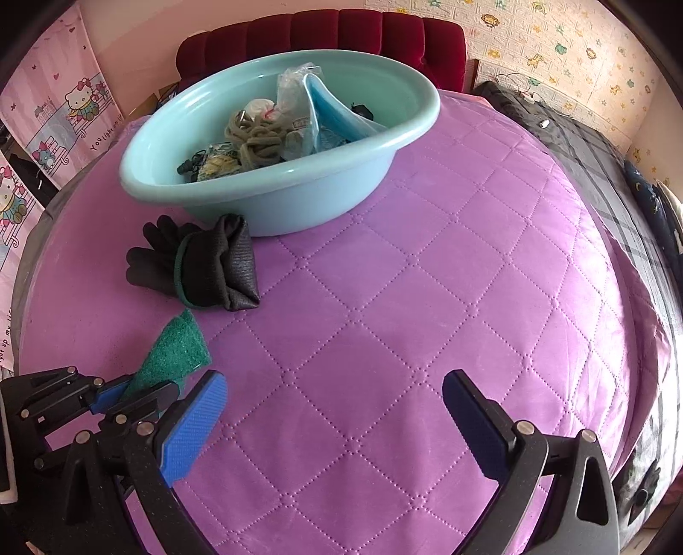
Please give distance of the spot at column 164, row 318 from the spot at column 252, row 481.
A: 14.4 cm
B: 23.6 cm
A
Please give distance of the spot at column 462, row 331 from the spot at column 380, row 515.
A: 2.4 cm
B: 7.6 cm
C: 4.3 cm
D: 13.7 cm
D
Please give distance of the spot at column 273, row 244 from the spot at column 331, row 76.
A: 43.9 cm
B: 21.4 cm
B
